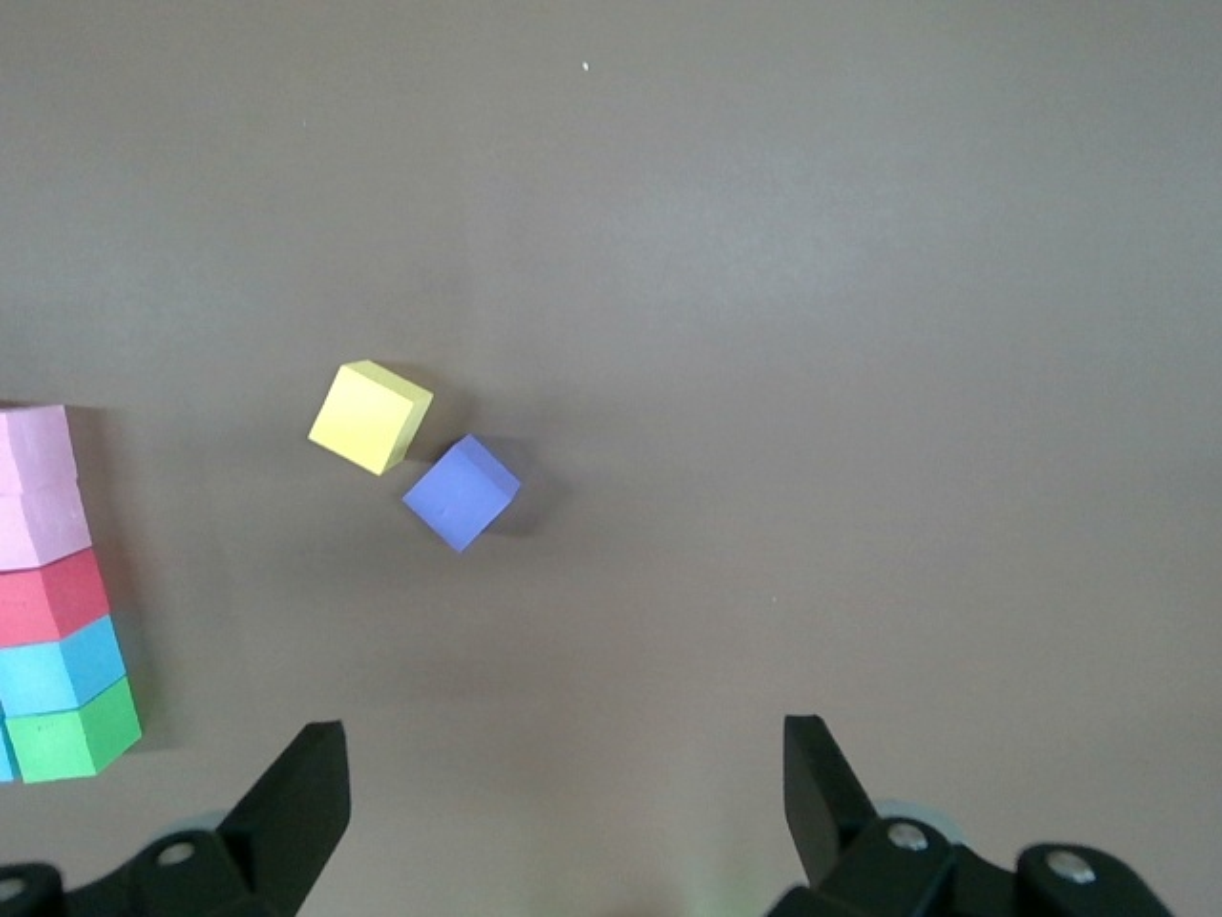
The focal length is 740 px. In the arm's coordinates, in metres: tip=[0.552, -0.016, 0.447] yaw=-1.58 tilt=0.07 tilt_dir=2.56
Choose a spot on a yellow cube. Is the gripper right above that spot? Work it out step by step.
Yellow cube: at (371, 415)
Going straight down, the gripper lands at: (618, 436)
Gap right in the image ≈ -0.181 m
Gap up in the image ≈ 0.026 m
Image right, in the arm's axes = (cos(yaw), sin(yaw)) = (cos(-1.58), sin(-1.58)) = (-0.009, -1.000)
Image up, in the arm's axes = (-sin(yaw), cos(yaw)) = (1.000, -0.009)
Move = gap right * image right + gap up * image up = -0.181 * (-0.009, -1.000) + 0.026 * (1.000, -0.009) = (0.028, 0.181) m
Goal = tip + move = (0.552, -0.016) + (0.028, 0.181) = (0.580, 0.165) m
Distance to move = sqrt(0.028^2 + 0.181^2) = 0.183 m
Lined up (within 0.02 m)? 0.183 >= 0.02, so no
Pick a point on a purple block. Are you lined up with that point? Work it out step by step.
Purple block: at (468, 488)
Going straight down, the gripper lands at: (618, 436)
Gap right in the image ≈ -0.112 m
Gap up in the image ≈ -0.029 m
Image right, in the arm's axes = (cos(yaw), sin(yaw)) = (cos(-1.58), sin(-1.58)) = (-0.009, -1.000)
Image up, in the arm's axes = (-sin(yaw), cos(yaw)) = (1.000, -0.009)
Move = gap right * image right + gap up * image up = -0.112 * (-0.009, -1.000) + (-0.029) * (1.000, -0.009) = (-0.028, 0.112) m
Goal = tip + move = (0.552, -0.016) + (-0.028, 0.112) = (0.524, 0.096) m
Distance to move = sqrt((-0.028)^2 + 0.112^2) = 0.115 m
Lined up (within 0.02 m)? 0.115 >= 0.02, so no
